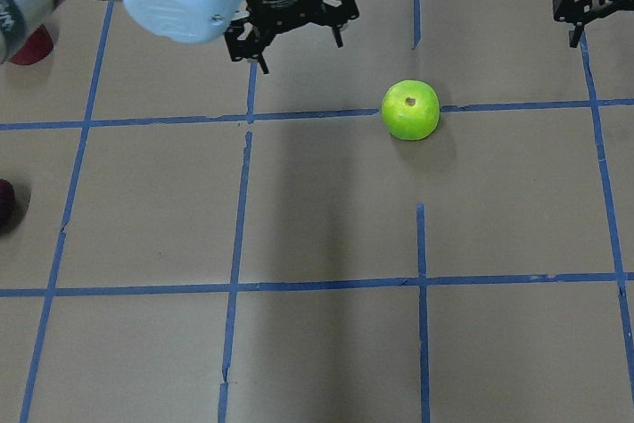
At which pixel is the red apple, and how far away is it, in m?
(39, 45), 0.949 m
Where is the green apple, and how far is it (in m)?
(410, 110), 0.818 m
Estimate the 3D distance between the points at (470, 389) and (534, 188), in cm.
26.3
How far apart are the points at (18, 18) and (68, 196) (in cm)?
52.5
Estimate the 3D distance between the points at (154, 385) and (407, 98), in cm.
46.9
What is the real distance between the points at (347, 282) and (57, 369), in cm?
37.0
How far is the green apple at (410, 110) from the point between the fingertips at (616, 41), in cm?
28.0
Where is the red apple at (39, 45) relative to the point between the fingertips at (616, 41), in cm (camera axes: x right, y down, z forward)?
-77.7, -3.2, 29.8
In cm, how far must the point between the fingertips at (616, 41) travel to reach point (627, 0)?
9.1
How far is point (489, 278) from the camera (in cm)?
78.0
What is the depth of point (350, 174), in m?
0.851
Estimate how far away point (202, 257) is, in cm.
81.2
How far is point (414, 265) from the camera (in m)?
0.794
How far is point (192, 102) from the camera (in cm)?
90.7
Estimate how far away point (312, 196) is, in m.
0.841
